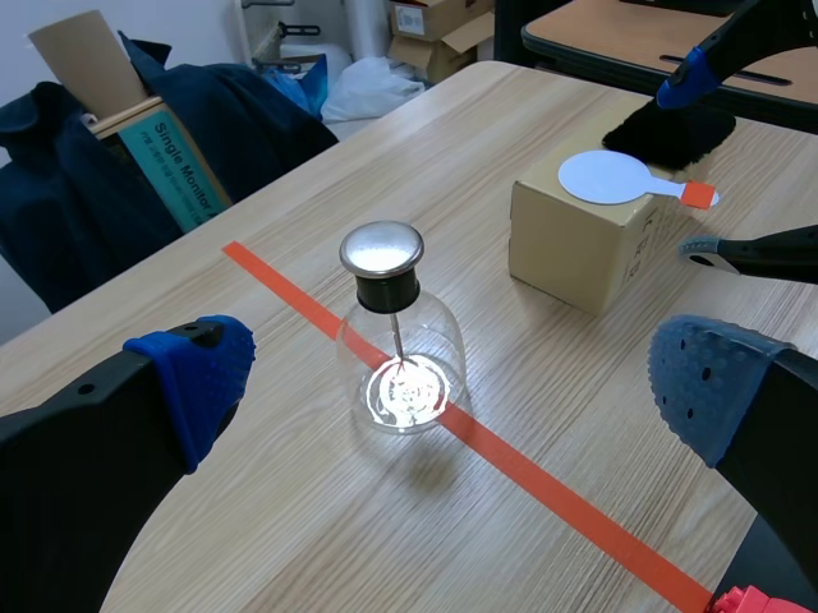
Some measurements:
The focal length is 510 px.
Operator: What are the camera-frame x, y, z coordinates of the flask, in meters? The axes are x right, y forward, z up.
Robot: (-0.007, 0.332, -0.024)
